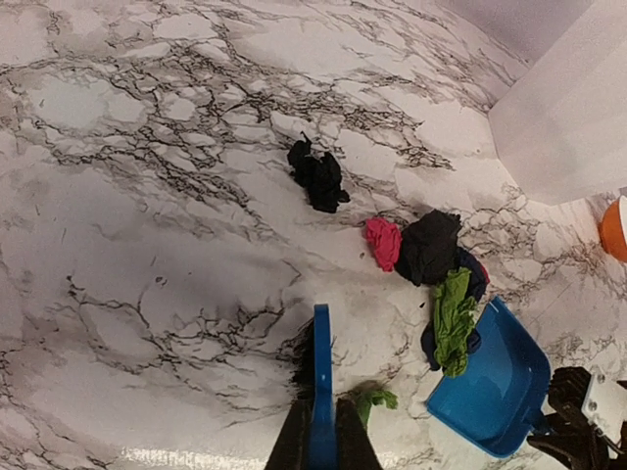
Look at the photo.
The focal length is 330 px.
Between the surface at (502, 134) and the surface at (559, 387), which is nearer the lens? surface at (559, 387)
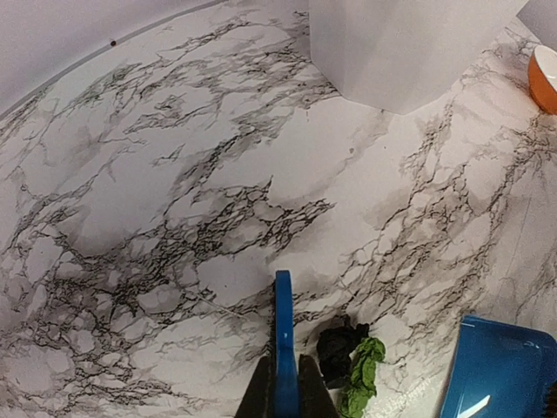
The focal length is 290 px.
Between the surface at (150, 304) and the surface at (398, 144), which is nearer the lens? surface at (150, 304)
